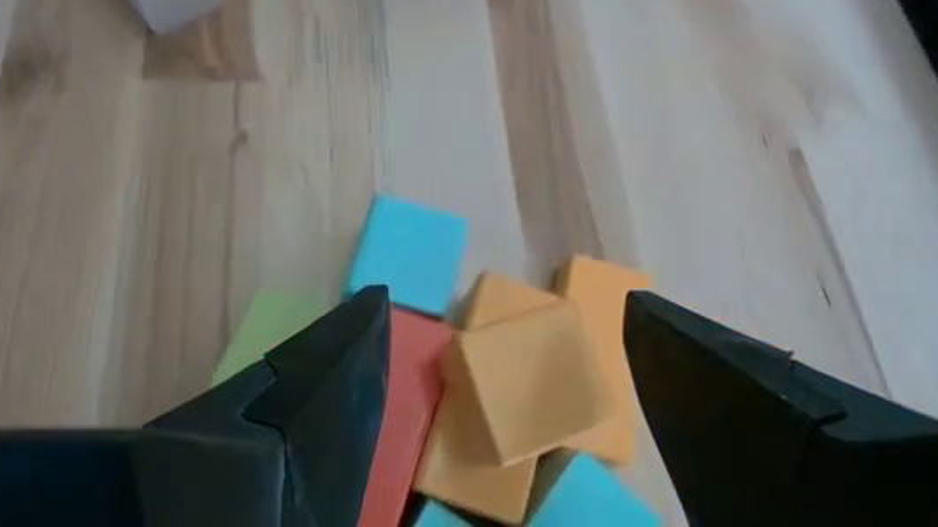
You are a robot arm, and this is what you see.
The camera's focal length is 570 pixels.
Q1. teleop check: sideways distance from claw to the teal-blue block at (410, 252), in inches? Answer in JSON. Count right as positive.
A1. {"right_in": -1.0}

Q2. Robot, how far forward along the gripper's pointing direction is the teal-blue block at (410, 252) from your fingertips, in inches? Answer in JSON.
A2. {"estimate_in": 2.0}

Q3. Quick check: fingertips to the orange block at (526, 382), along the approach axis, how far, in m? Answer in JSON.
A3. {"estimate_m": 0.006}

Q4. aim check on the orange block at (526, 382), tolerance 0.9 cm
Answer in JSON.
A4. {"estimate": false}

